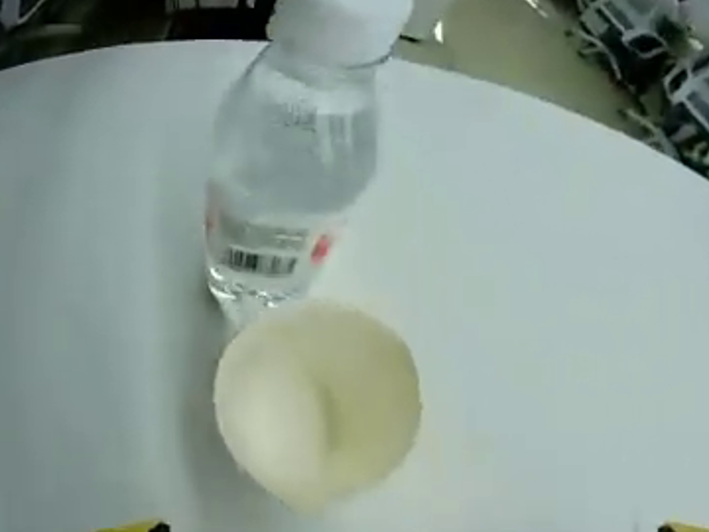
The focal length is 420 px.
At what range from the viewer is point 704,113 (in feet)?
5.955

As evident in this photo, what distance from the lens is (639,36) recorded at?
2.163 m

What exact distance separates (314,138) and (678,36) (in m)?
3.331

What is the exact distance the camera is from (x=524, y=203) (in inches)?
13.42

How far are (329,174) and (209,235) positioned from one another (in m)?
0.061

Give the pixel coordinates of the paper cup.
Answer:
(318, 402)

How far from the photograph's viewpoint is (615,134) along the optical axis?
487 millimetres

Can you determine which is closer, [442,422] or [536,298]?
[442,422]

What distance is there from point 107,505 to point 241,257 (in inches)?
5.72

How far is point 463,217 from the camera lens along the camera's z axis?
1.011 feet

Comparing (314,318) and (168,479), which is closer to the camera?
(314,318)

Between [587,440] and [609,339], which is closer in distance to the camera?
[587,440]

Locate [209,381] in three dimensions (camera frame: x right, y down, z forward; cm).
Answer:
(-7.8, 5.7, 20.5)

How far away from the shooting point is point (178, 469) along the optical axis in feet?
0.587

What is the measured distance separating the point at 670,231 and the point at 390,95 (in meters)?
0.396

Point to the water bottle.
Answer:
(296, 140)

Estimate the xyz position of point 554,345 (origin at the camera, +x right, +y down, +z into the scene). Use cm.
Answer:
(14.9, 5.6, 28.1)

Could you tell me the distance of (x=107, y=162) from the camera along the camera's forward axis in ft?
0.801

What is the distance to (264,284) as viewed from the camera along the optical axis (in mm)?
173
